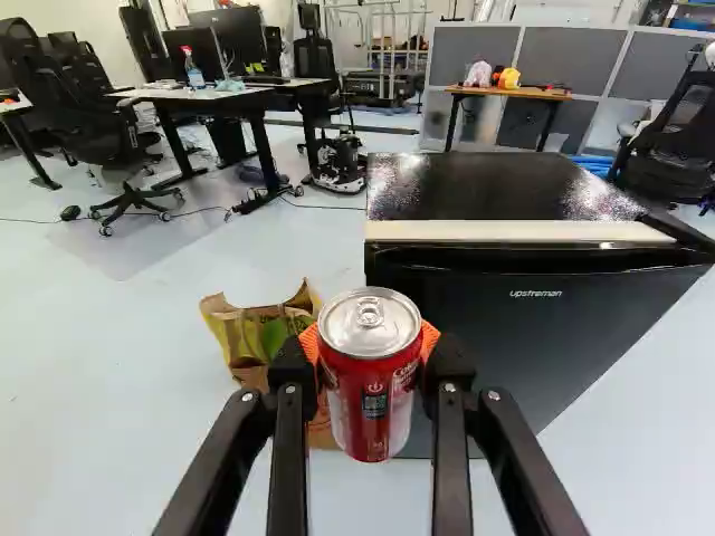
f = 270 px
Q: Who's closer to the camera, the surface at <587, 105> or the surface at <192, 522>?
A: the surface at <192, 522>
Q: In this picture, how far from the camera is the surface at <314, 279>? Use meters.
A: about 1.52 m
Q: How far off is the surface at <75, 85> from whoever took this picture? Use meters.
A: about 1.40 m
